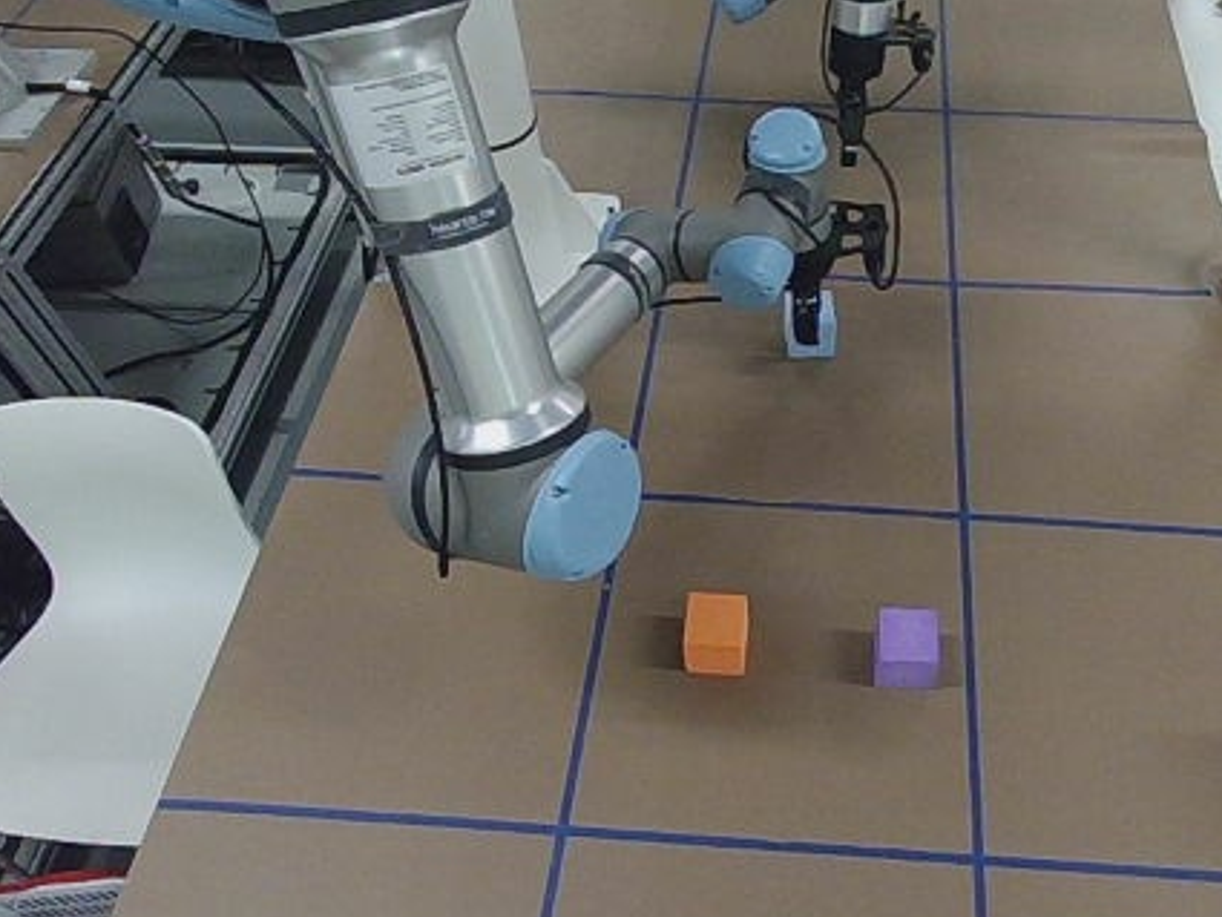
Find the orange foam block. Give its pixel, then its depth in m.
(717, 628), 1.071 m
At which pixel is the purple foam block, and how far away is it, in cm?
(910, 636), 107.1 cm
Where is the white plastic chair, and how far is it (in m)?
(139, 515), 1.535 m
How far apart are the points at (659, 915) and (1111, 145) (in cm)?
131.6
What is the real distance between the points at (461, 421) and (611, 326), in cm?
30.1
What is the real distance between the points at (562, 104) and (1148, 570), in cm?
116.2
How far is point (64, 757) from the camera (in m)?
1.462
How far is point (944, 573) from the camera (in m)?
1.188
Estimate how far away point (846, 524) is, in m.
1.225
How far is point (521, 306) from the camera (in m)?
0.733
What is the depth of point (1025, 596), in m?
1.171
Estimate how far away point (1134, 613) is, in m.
1.158
